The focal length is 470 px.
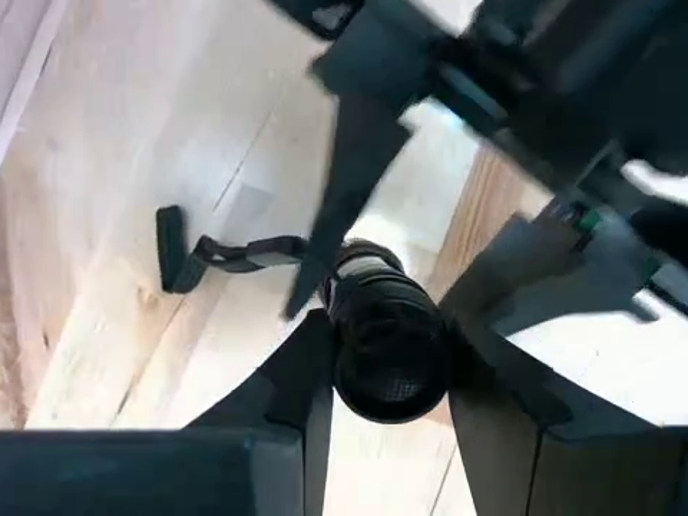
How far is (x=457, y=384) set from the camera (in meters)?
0.089

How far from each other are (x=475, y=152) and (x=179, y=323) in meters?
0.160

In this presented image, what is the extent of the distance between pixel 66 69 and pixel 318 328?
18.4 cm

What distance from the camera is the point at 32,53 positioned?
20.1 cm

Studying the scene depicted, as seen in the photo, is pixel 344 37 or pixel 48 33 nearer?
pixel 344 37

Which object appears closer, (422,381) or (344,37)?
(422,381)

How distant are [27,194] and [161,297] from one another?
0.228 feet

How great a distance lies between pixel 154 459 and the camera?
36mm

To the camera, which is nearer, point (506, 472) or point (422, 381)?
point (506, 472)

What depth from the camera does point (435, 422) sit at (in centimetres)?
22.1

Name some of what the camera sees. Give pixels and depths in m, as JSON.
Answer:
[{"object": "black cylindrical flashlight", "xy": [387, 344], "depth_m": 0.094}]

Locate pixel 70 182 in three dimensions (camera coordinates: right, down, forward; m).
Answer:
(-0.116, -0.032, 0.201)

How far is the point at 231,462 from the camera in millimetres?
36

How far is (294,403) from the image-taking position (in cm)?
6.4

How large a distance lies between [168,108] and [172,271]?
0.072 m

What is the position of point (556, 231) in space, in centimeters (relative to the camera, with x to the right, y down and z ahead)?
(6.6, -0.8, 14.2)

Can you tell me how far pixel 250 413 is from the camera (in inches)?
2.42

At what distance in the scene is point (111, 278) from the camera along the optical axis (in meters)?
0.202
